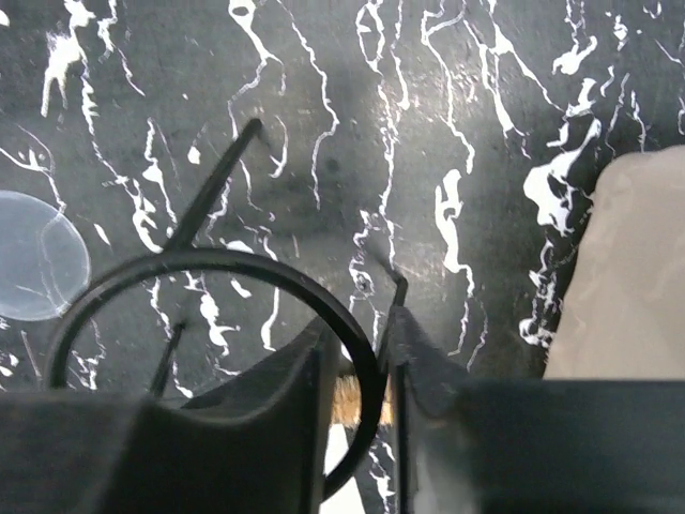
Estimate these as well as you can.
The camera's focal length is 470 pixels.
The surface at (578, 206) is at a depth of 22.9 cm.
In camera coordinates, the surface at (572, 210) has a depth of 23.0 cm.
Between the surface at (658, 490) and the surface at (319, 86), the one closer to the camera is the surface at (658, 490).
